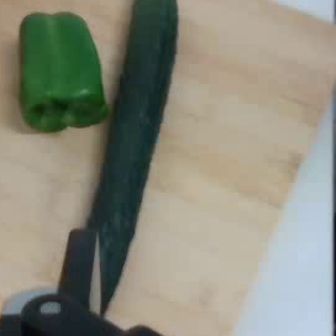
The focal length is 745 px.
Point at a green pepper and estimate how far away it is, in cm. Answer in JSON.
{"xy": [62, 69], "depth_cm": 53.1}
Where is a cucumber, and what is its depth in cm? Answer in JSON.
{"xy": [133, 144], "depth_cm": 54.1}
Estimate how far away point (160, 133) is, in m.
0.581
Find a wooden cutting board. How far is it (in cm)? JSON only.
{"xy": [238, 114], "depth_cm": 58.8}
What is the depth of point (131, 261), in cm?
54.7
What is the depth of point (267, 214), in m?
0.561
